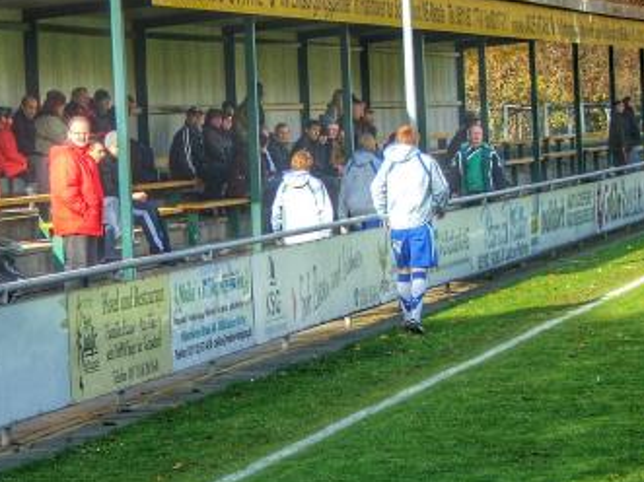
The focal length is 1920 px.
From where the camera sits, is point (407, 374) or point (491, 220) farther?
point (491, 220)

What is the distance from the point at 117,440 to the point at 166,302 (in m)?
1.95

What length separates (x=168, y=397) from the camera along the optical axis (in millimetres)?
13934

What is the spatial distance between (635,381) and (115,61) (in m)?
5.80

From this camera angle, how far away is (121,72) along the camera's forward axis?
16.3 m

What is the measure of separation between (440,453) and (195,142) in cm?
1313

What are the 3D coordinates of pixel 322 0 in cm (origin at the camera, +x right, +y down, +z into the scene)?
(0, -257, 2046)

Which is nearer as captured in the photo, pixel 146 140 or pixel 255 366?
pixel 255 366

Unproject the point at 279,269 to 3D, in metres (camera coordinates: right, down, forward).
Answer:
(-0.36, 0.23, 16.00)

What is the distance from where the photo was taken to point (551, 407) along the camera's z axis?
1188cm

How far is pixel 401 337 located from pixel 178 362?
3.45 meters

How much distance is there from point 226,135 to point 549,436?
1267 cm

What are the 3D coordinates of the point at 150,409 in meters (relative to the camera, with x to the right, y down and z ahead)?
(-1.19, 1.17, 13.37)

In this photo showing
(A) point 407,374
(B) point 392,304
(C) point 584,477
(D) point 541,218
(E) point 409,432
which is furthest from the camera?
(D) point 541,218

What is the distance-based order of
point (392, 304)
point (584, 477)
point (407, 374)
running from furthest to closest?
point (392, 304)
point (407, 374)
point (584, 477)

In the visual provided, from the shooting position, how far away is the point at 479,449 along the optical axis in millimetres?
10383

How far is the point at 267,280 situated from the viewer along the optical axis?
51.6ft

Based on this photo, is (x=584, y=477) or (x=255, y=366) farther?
(x=255, y=366)

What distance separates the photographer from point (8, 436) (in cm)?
1190

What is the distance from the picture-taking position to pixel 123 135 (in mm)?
16445

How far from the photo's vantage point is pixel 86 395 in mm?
12460

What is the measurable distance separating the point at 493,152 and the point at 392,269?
21.9 ft

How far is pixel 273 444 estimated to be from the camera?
11.2 metres
